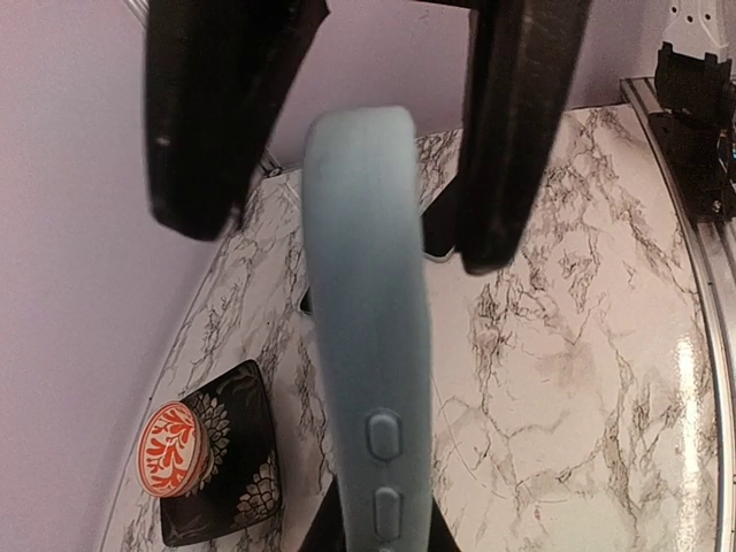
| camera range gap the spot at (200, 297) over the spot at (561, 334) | 30.5 cm. |
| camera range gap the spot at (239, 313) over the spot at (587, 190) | 15.1 cm. |
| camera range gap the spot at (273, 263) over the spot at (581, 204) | 18.9 cm. |
